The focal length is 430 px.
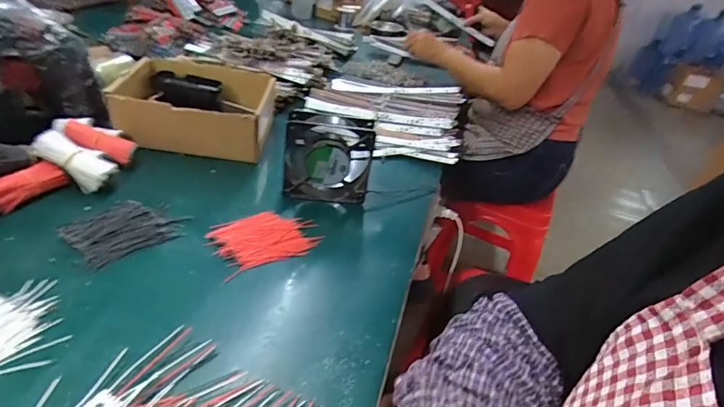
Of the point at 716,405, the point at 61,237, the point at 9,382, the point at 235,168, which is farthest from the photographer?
the point at 235,168

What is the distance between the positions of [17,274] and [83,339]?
5.18 inches

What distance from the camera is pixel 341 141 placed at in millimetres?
593

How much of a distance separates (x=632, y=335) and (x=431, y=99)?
0.799 metres

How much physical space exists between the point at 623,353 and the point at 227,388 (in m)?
0.300

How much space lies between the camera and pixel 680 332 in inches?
8.49

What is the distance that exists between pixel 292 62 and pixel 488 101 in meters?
0.526

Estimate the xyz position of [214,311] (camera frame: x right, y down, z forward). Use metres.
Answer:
(-0.148, 0.109, 0.438)

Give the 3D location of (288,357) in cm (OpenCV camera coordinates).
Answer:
(-6.9, 14.4, 40.5)

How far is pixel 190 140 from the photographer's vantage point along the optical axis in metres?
0.668

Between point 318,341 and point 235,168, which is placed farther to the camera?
point 235,168

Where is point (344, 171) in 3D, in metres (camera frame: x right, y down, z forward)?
(-0.025, -0.045, 0.607)

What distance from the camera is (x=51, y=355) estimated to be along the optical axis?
374 millimetres

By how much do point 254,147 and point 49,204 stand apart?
27.7cm

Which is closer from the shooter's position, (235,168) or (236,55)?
(235,168)

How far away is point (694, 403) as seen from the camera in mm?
192

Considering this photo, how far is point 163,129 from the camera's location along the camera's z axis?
65.7cm

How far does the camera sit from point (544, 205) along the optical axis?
3.946 ft

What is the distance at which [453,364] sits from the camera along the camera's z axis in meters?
0.337

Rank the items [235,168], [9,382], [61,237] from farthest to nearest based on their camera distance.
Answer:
[235,168] > [61,237] > [9,382]

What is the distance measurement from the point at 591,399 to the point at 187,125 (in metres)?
0.605

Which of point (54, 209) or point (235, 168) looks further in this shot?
point (235, 168)

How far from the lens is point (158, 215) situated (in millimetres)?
543
